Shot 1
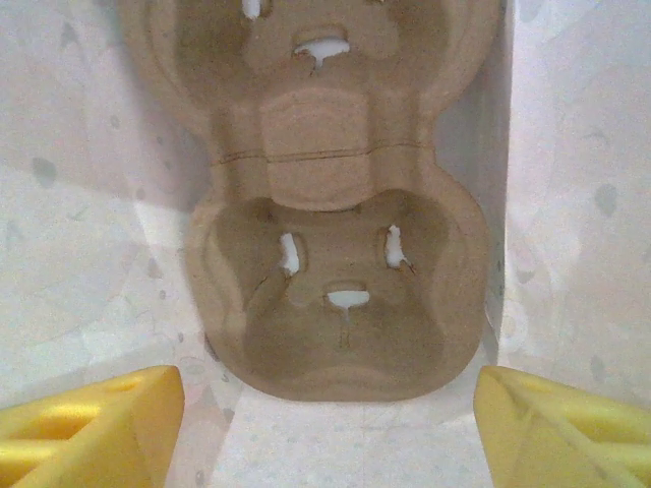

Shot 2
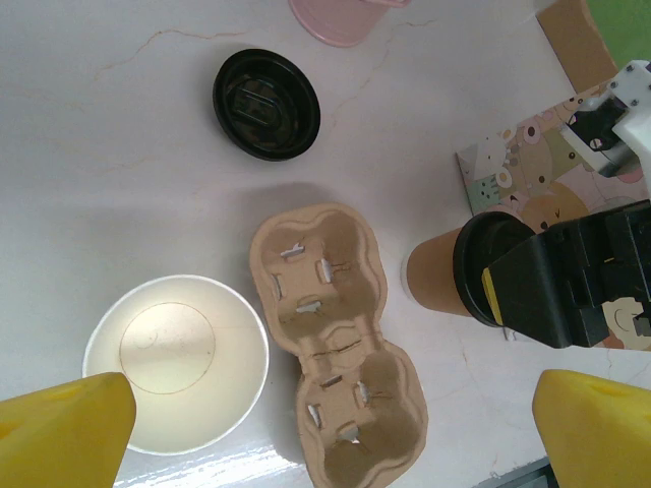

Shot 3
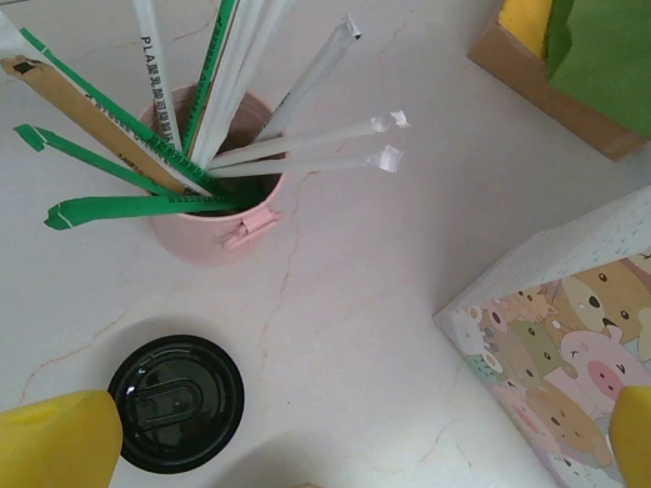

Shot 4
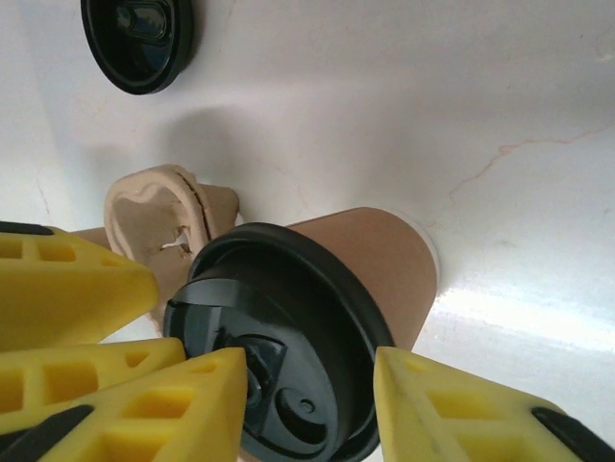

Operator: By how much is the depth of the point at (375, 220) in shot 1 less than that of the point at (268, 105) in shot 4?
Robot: 3.8 cm.
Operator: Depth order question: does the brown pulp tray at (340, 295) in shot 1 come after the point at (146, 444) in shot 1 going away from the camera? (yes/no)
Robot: Yes.
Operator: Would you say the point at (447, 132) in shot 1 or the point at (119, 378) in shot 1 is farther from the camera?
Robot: The point at (447, 132) in shot 1.
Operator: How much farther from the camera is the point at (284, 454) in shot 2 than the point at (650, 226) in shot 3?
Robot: 7.6 cm.
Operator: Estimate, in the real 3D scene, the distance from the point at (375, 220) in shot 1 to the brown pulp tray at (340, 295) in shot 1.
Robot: 4.3 cm.
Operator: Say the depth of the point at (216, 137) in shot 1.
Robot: 12.5 cm.
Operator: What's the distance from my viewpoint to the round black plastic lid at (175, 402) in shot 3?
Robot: 35.4 cm.
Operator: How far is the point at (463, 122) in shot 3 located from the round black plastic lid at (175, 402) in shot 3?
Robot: 36.5 cm.
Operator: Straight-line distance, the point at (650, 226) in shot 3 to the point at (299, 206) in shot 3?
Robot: 26.8 cm.
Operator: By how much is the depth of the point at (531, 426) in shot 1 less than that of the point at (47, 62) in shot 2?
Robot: 20.1 cm.
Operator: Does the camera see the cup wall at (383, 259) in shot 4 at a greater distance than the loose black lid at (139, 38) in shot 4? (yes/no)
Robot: No.
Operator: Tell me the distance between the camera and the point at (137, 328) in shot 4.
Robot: 39.1 cm.
